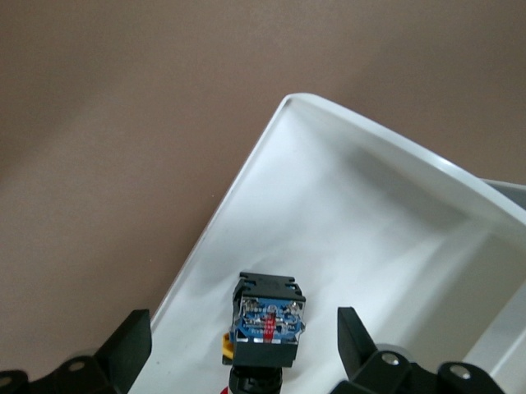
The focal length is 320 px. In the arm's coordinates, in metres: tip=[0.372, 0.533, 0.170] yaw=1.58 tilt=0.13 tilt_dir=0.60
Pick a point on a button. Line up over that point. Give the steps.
Button: at (268, 321)
Where the gripper would land: (244, 313)
Gap right in the picture ≈ 0.012 m
Gap up in the picture ≈ 0.000 m
Picture right, in the arm's axes = (cos(yaw), sin(yaw)) = (cos(1.58), sin(1.58)) = (-0.009, 1.000)
Picture up, in the arm's axes = (-sin(yaw), cos(yaw)) = (-1.000, -0.009)
Move = gap right * picture right + gap up * picture up = 0.012 * (-0.009, 1.000) + 0.000 * (-1.000, -0.009) = (0.000, 0.012) m
Goal = tip + move = (0.372, 0.533) + (0.000, 0.012) = (0.372, 0.545) m
Distance to move = sqrt(0.000^2 + 0.012^2) = 0.012 m
Lined up before the move (within 0.02 m)? 0.012 < 0.02, so yes
